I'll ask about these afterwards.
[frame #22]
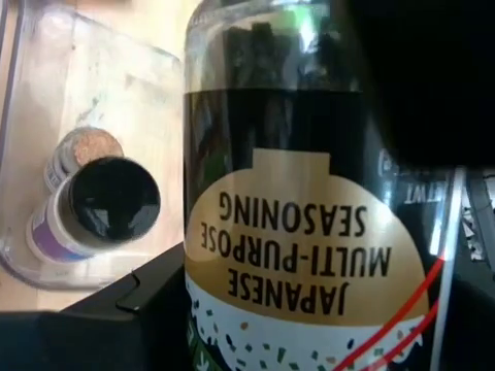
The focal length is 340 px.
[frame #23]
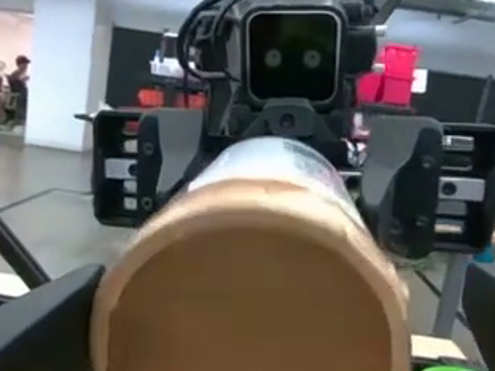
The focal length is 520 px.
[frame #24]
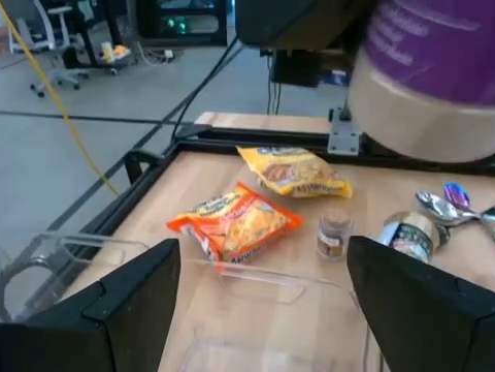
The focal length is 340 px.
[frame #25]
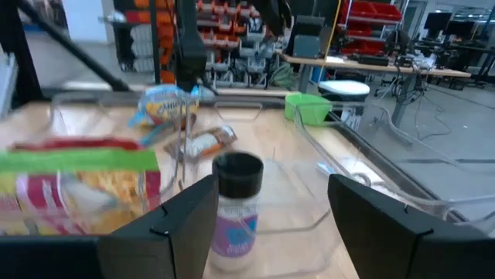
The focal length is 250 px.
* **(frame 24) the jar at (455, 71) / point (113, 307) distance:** 8 cm
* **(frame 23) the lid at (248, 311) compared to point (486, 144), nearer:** The lid at (248, 311)
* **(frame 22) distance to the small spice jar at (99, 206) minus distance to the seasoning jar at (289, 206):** 11 cm
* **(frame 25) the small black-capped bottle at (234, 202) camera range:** 20 cm
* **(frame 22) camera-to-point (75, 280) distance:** 25 cm
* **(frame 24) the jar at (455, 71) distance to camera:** 7 cm
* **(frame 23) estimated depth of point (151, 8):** 504 cm
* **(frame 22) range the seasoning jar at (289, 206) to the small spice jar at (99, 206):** 13 cm
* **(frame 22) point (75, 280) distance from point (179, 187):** 12 cm
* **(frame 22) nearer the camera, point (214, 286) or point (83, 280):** Point (214, 286)
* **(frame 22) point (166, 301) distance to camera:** 7 cm
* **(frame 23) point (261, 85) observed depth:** 24 cm
